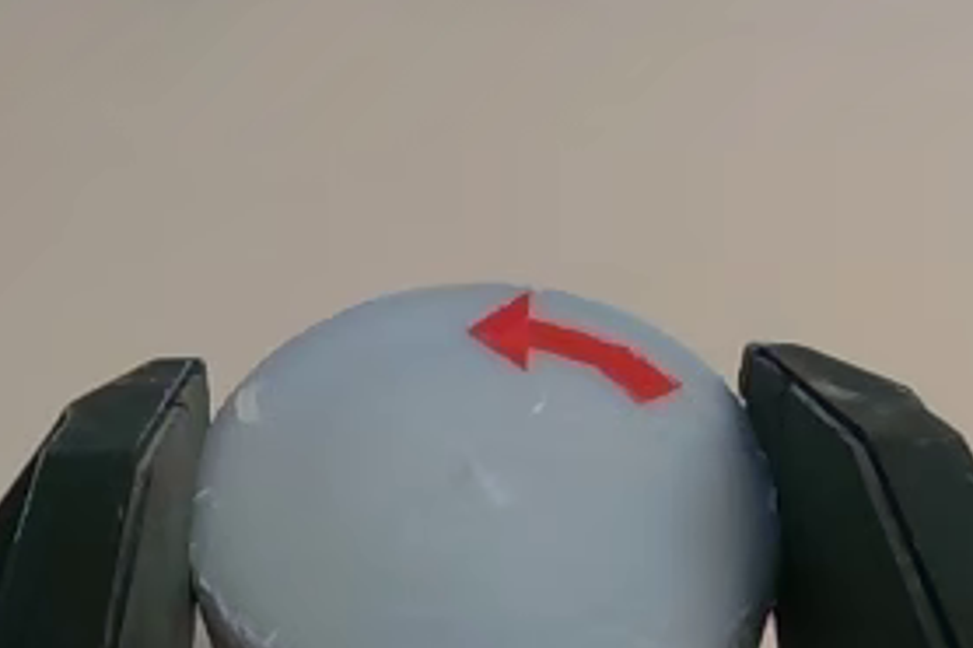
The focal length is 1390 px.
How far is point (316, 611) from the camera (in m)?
0.109
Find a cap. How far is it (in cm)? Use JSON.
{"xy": [484, 548], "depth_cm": 11.1}
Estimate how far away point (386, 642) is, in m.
0.106
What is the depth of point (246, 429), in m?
0.122
